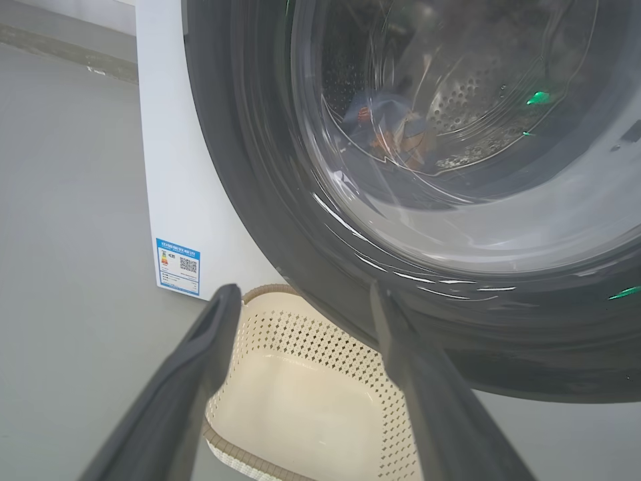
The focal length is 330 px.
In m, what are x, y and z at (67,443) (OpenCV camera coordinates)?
(-0.301, 0.243, 0.376)

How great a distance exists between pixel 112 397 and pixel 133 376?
35mm

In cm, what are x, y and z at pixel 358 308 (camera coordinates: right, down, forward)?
(3.7, 6.6, 32.3)

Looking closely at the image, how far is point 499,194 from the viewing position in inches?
14.60

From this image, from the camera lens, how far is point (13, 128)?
685 millimetres

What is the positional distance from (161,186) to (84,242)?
30.0 cm

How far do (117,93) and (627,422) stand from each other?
1414mm

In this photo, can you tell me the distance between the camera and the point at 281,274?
0.36 metres

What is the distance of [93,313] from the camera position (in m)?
0.49

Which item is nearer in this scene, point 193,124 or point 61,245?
point 193,124

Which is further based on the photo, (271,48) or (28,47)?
(28,47)

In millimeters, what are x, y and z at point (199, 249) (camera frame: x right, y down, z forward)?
(-170, 13, 461)

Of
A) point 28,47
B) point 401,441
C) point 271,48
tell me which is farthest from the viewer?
point 28,47

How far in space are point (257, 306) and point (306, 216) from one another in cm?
17.5

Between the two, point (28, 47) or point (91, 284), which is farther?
point (28, 47)

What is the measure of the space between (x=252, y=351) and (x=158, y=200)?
0.861ft

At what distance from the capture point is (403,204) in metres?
0.39

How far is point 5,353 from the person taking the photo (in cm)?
42.0

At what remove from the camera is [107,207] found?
0.65m

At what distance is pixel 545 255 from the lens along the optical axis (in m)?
0.38

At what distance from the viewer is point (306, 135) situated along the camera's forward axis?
1.075 feet

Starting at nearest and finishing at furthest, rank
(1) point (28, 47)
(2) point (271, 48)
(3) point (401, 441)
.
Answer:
(2) point (271, 48)
(3) point (401, 441)
(1) point (28, 47)

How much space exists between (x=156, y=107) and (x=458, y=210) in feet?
1.18
